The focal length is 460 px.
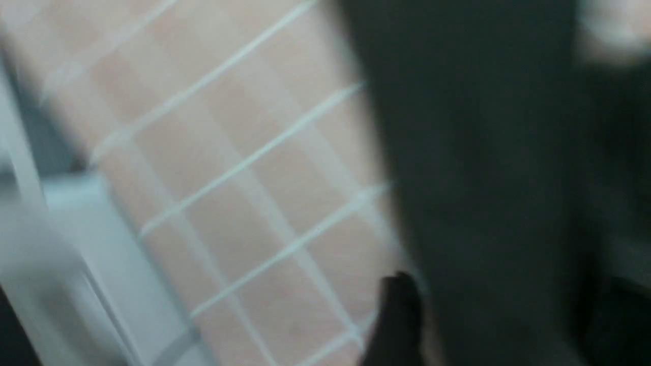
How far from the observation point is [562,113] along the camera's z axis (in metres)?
0.215

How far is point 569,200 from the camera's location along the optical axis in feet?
0.693

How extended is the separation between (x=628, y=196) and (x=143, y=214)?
0.744 ft

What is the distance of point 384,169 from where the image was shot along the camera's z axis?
0.717ft

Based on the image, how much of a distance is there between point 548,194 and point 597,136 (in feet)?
0.118

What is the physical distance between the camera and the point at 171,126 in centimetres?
22.8

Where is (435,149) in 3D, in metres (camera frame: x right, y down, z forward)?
(0.047, -0.020, 0.217)

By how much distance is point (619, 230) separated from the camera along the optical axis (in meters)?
0.210

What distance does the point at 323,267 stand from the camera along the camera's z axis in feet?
0.714

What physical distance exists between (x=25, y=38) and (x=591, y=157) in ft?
0.943

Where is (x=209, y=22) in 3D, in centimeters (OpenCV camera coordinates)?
(-6.3, -8.6, 23.5)

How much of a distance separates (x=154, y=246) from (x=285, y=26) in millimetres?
126

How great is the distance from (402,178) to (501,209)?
4.7 centimetres

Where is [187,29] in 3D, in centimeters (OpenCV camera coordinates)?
(-7.4, -8.2, 23.5)

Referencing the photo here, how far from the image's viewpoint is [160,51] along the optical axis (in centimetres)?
23.4

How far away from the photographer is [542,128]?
8.45 inches

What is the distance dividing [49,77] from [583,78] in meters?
0.260

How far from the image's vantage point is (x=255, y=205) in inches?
8.75
